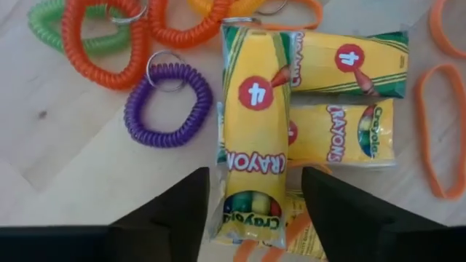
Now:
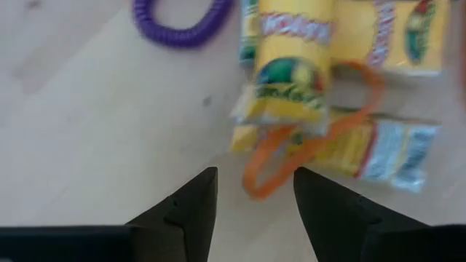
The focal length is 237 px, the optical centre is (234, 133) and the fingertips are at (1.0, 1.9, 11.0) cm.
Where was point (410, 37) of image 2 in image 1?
[363, 136]
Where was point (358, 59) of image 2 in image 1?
[320, 158]
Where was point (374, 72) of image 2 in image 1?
[336, 166]
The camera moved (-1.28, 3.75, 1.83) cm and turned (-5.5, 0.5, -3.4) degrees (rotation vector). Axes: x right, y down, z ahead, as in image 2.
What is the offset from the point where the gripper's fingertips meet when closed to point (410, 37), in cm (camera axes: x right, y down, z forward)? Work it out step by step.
Match in image 1: (363, 136)
Lens distortion: small
With the camera's turn undone = (363, 136) rotated by (5.5, -0.5, 3.4) degrees = (361, 121)
Parallax in y = 121 - 37 = 84 px
Pixels from centre = 121 - 133 = -12 px
Depth = (focal length · move down - pixels from centre · move ahead) / parallax = (237 · 3.75 - (-12) · 1.83) / 84 = (888.75 - (-21.96)) / 84 = 910.71 / 84 = 10.8 cm
Right of the camera = (x - centre x) · depth / focal length = (410 - 234) · 10.8 / 237 = 8.0 cm
Down from the camera = (y - centre y) · depth / focal length = (37 - 133) · 10.8 / 237 = -4.4 cm
Offset = (right, down, depth) - fingertips = (8.0, -4.4, 10.8) - (1.0, 1.9, 11.0) = (7.0, -6.3, -0.2) cm
Between the fingers? no
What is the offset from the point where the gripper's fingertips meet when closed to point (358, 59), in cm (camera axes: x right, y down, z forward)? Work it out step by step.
Match in image 1: (320, 158)
Lens distortion: small
With the camera's turn undone = (320, 158) rotated by (5.5, -0.5, 3.4) degrees = (316, 140)
Parallax in y = 140 - 59 = 81 px
Pixels from centre = 140 - 133 = 7 px
Depth = (focal length · move down - pixels from centre · move ahead) / parallax = (237 · 3.75 - 7 · 1.83) / 81 = (888.75 - 12.81) / 81 = 875.94 / 81 = 10.8 cm
Right of the camera = (x - centre x) · depth / focal length = (358 - 234) · 10.8 / 237 = 5.7 cm
Down from the camera = (y - centre y) · depth / focal length = (59 - 133) · 10.8 / 237 = -3.4 cm
Offset = (right, down, depth) - fingertips = (5.7, -3.4, 10.8) - (1.0, 1.9, 11.0) = (4.7, -5.3, -0.2) cm
Between the fingers? no
